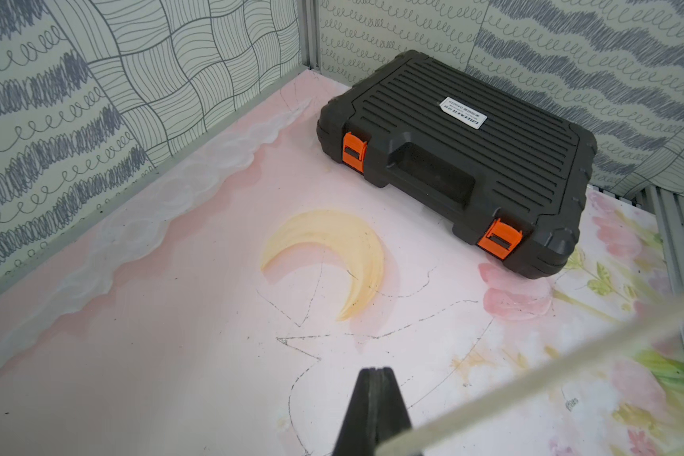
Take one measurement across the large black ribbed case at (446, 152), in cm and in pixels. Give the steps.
True size ≈ 35.7 cm
Edges: (331, 99), (580, 214)
Size in the image = √((580 − 331)² + (214 − 99)²) = 274 px
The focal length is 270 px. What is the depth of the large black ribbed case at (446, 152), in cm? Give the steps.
Depth = focal length × true size / size in the image = 270 × 35.7 / 274 = 35.2 cm
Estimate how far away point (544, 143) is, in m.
0.40
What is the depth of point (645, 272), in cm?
38.9
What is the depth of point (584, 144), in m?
0.41
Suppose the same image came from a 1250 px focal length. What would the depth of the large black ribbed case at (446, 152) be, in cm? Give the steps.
Depth = focal length × true size / size in the image = 1250 × 35.7 / 274 = 162.9 cm
